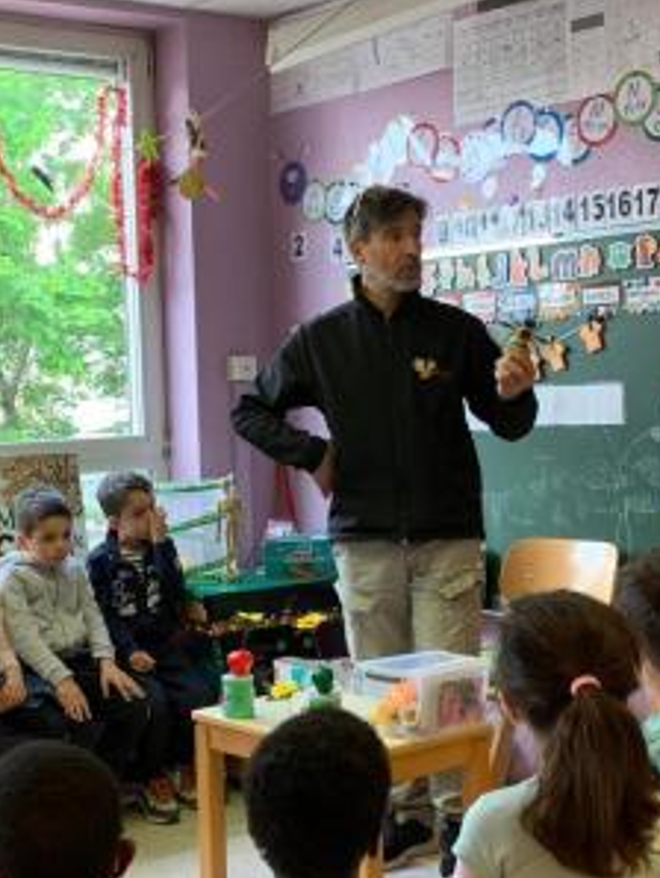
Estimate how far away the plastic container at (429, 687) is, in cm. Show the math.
Endpoints: (353, 692), (488, 686)
Real span ~ 29.8 cm
Span in pixels = sqrt((488 - 353)**2 + (692 - 686)**2) = 135 px
Focal length ~ 1510 px
Depth = focal length * real span / span in pixels = 1510 * 29.8 / 135 = 333.3 cm
